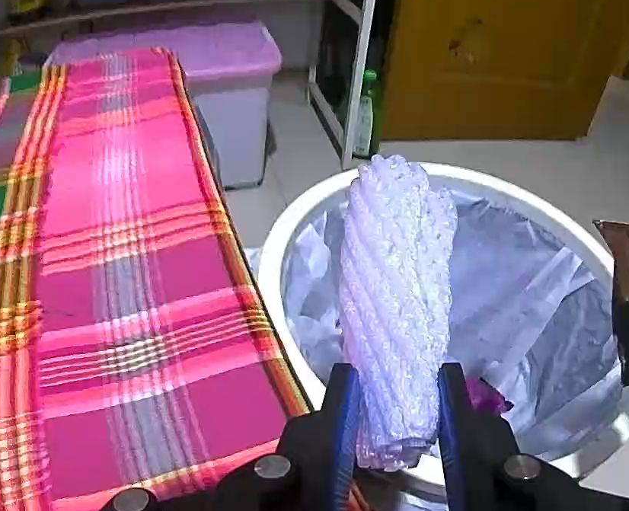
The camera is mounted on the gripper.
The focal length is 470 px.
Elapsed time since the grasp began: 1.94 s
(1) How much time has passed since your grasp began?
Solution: 1.94 s have passed since the grasp began.
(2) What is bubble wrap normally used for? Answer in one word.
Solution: Packaging
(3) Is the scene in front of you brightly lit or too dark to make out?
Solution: The scene is brightly lit and easy to make out.
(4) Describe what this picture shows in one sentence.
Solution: A black gripper holds a twisted roll of bubble wrap over a white bin with a plastic liner, next to a surface covered by a bright pink plaid cloth.
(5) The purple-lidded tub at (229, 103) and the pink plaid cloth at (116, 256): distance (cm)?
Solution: 77.3 cm.
